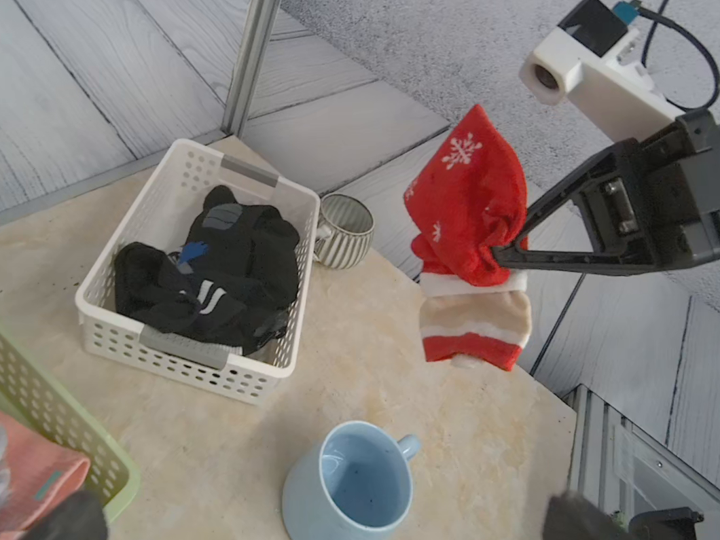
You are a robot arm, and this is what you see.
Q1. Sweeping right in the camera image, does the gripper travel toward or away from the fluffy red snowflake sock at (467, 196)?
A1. toward

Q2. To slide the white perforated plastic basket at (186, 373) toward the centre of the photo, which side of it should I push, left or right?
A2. left

